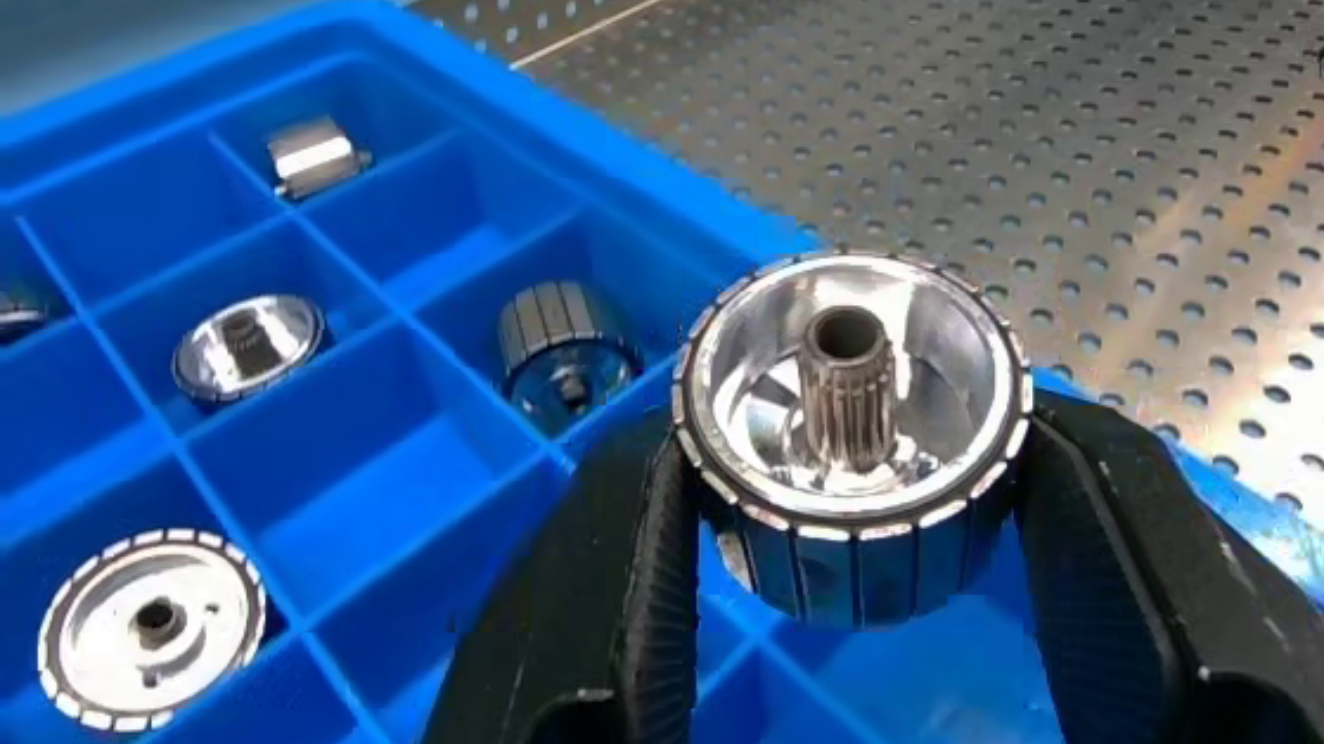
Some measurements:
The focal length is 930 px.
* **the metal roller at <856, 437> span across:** 3.2 centimeters
